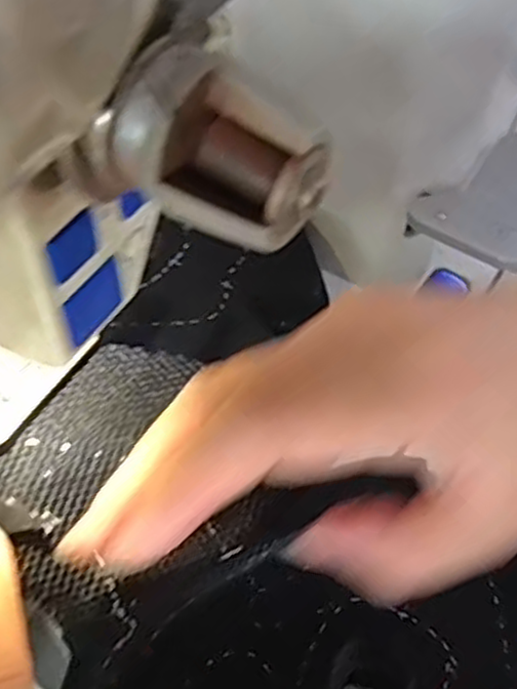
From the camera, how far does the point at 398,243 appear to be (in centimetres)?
43.3

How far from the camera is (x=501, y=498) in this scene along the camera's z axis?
0.590 feet

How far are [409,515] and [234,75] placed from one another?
0.124 meters

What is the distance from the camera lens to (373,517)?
0.188m

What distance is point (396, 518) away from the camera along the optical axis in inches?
7.32

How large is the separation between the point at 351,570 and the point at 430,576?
0.020 metres

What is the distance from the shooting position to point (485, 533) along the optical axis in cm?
17.9

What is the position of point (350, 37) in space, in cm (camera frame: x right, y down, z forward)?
(4.2, -13.8, 33.8)

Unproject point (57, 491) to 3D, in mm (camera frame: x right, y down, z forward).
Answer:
(-52, 39, 209)

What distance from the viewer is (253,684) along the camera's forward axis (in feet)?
0.985

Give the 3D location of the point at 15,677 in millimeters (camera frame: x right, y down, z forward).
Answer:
(-50, 69, 164)

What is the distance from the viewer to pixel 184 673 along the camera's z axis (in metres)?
0.301

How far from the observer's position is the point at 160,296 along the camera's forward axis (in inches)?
15.27

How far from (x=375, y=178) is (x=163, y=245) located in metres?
0.120

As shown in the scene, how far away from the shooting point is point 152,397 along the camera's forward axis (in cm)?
22.7
